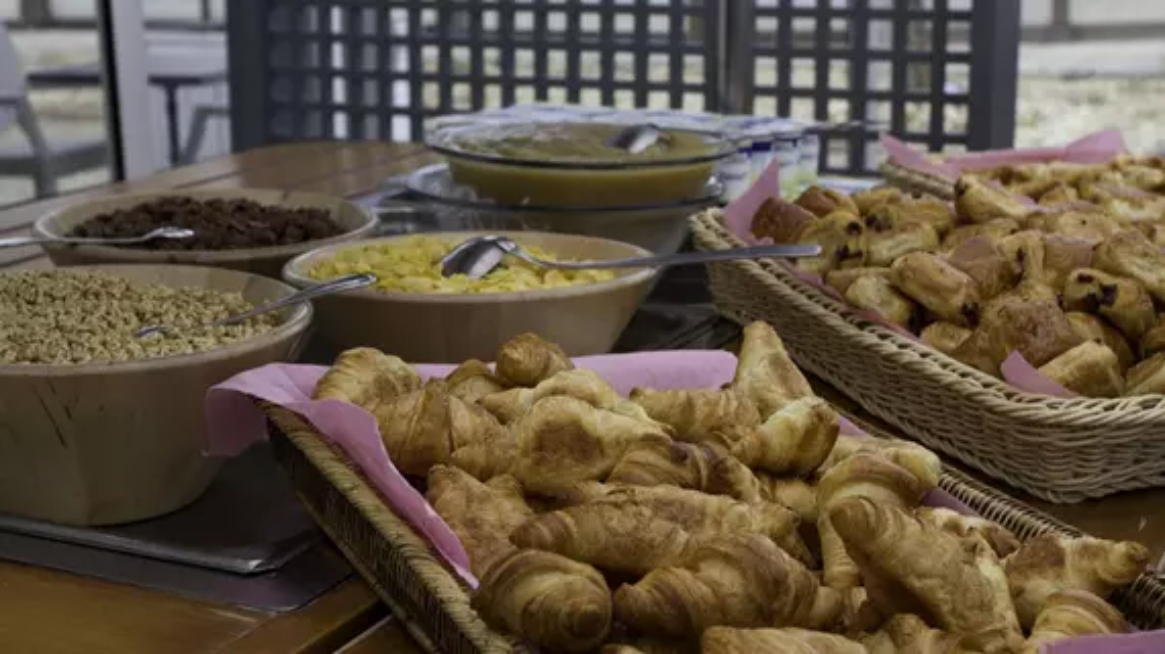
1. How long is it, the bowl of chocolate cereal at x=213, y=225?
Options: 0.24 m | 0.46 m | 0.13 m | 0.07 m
0.24 m
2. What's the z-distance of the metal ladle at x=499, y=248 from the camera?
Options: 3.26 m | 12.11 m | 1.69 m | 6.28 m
1.69 m
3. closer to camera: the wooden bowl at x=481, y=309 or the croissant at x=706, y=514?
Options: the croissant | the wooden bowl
the croissant
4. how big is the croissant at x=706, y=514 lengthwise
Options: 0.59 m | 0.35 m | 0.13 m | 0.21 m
0.13 m
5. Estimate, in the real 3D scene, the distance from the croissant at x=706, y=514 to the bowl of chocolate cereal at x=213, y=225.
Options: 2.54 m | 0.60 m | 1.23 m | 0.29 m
0.60 m
